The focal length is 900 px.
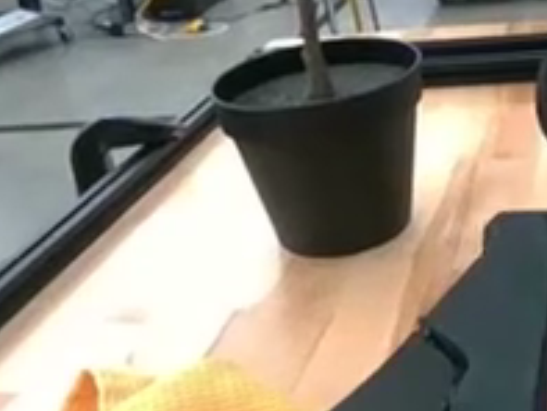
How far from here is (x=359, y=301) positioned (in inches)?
18.85

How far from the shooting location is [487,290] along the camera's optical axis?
0.083 metres

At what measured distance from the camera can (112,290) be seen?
54.6cm

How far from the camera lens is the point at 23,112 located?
3.512 meters

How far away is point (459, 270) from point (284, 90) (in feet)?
0.532

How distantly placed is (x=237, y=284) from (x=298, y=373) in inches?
3.83

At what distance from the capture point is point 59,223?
0.602 m

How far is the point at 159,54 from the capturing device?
3.859 meters

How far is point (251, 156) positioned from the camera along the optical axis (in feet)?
1.707

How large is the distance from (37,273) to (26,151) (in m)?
2.687

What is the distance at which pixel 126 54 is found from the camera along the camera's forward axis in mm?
3956

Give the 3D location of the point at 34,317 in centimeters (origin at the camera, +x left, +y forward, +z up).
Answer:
(12.5, 53.9, -5.9)

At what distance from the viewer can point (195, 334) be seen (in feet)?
1.597

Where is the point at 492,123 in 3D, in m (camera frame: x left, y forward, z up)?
(-0.161, 0.647, 0.059)

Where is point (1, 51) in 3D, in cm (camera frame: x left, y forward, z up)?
(117.4, 426.6, 69.6)

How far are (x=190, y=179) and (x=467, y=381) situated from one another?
607 mm
